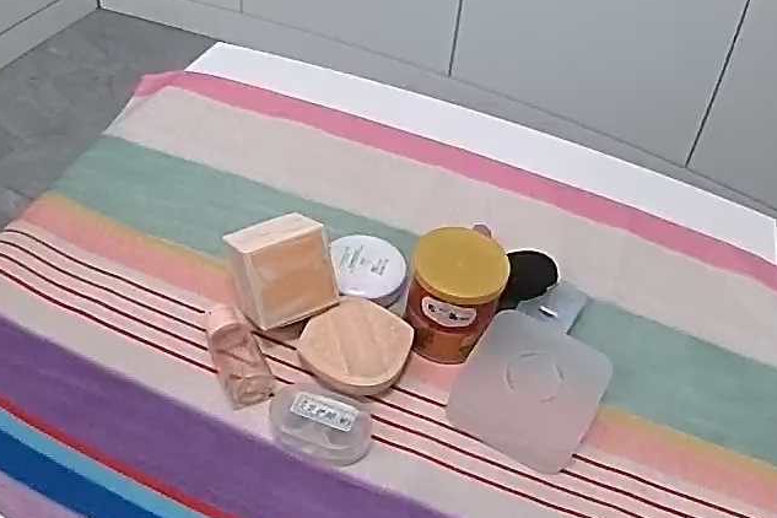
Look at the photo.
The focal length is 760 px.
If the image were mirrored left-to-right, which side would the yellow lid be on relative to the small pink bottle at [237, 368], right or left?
left
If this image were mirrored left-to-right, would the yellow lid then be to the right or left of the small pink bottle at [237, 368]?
left
